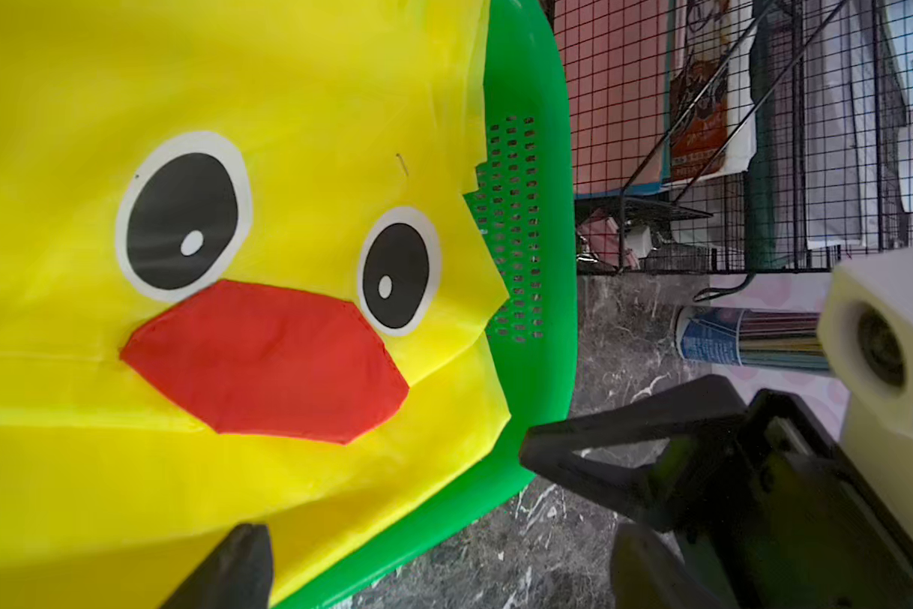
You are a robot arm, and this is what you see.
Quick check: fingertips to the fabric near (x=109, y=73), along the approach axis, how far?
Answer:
Approximately 100 mm.
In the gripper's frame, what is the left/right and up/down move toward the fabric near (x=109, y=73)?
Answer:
Left 102 mm; up 67 mm.
